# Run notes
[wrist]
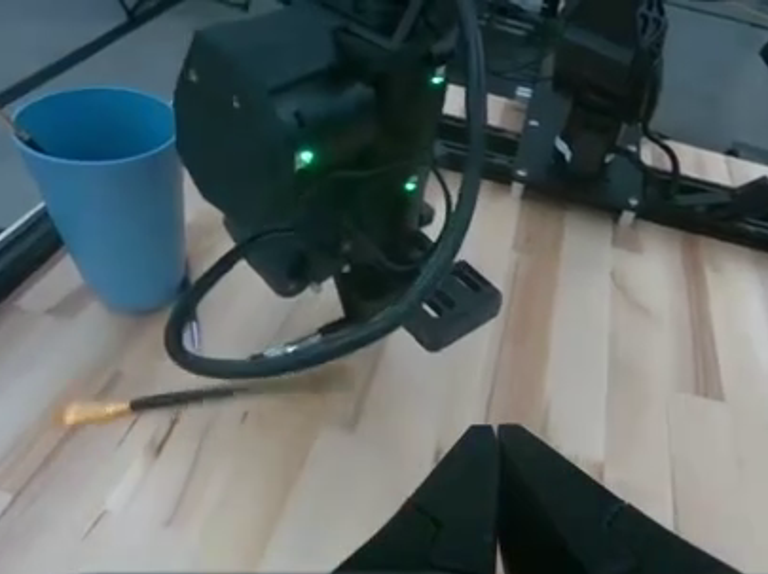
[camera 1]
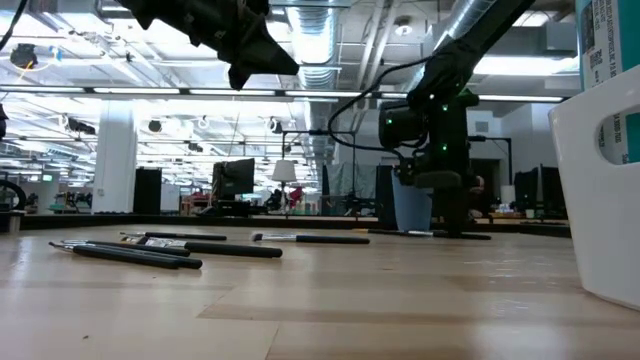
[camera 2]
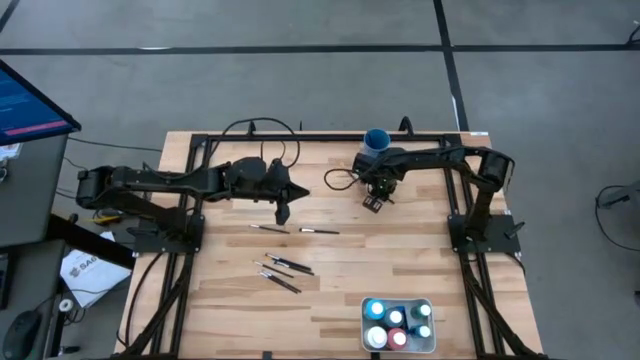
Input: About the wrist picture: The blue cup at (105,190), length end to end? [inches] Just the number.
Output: 5.3
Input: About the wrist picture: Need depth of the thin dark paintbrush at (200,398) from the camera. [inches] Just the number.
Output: 14.6
